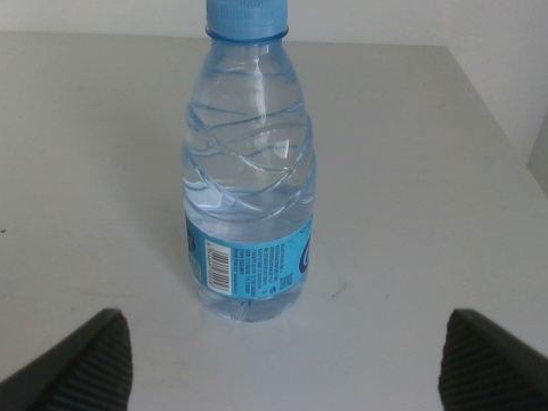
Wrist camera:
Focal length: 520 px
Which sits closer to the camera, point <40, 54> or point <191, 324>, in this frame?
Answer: point <191, 324>
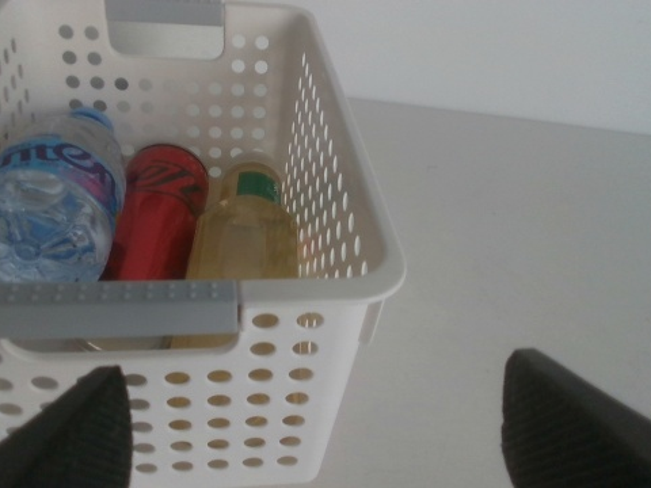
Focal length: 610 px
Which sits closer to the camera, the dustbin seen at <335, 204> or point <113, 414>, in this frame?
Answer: point <113, 414>
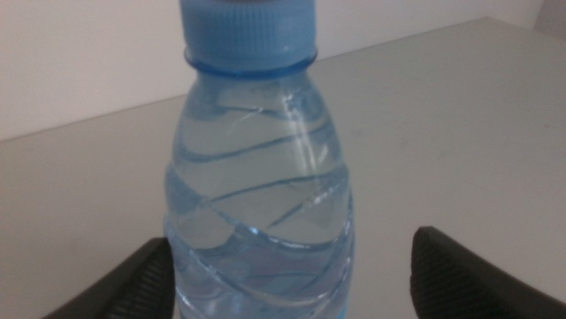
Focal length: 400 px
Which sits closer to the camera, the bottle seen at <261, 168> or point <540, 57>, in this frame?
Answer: the bottle seen at <261, 168>
